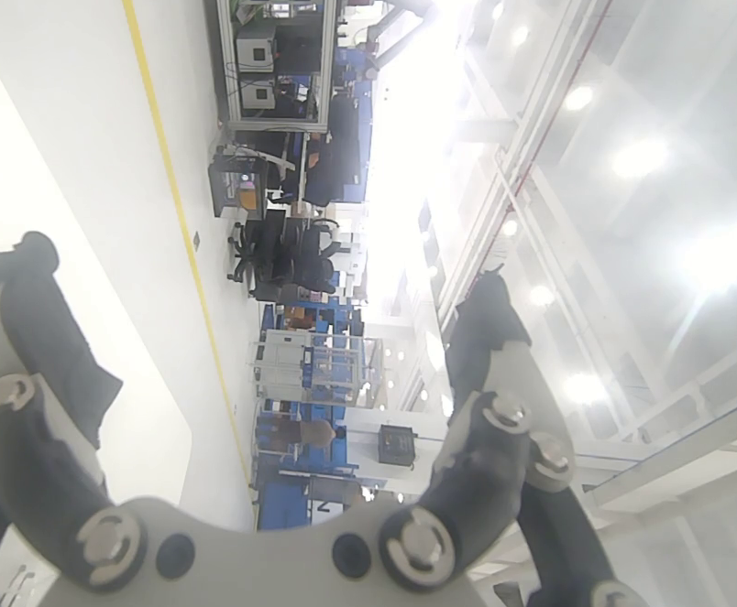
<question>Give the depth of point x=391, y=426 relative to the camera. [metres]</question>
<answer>6.96 meters</answer>
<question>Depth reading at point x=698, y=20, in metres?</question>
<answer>3.41 meters</answer>
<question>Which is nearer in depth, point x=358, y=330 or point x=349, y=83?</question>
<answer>point x=349, y=83</answer>
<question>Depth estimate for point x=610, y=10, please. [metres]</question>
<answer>4.07 meters</answer>
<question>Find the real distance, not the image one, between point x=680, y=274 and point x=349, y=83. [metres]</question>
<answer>2.83 meters</answer>
